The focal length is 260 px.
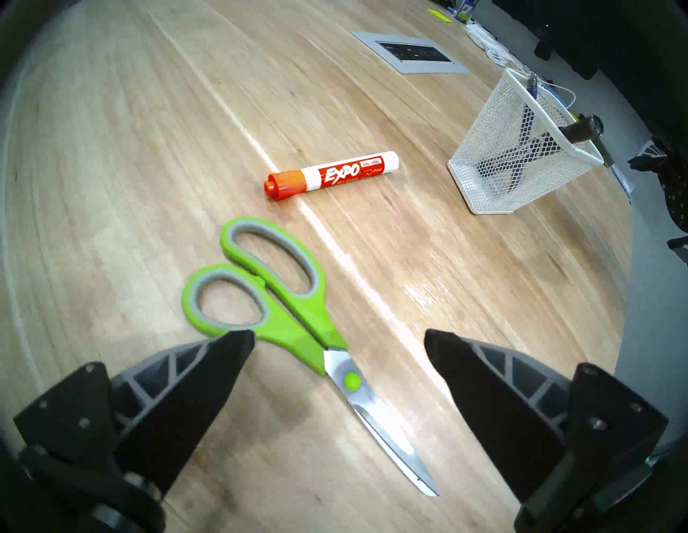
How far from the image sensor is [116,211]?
0.14 meters

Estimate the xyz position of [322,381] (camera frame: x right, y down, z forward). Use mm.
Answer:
(-11, 67, 147)

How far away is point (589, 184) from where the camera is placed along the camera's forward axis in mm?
472

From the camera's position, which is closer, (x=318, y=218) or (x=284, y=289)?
(x=284, y=289)

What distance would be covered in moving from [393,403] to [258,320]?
0.316ft

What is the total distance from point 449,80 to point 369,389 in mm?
490

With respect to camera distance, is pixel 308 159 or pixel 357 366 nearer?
pixel 357 366

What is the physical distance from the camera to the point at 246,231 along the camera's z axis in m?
0.17

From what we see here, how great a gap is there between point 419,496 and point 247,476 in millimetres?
101

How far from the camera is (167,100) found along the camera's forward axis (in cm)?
19.3

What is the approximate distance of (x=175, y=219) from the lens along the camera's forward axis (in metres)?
0.16

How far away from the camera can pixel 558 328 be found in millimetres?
235

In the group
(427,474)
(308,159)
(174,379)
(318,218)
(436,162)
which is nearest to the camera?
(174,379)

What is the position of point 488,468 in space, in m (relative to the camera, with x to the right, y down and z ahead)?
(0.101, 0.141, 0.155)

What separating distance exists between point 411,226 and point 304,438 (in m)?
0.17

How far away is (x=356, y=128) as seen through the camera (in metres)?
0.25

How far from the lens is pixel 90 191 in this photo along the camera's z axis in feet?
0.47

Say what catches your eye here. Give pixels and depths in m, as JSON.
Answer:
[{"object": "scissors", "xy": [294, 315], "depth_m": 0.153}]
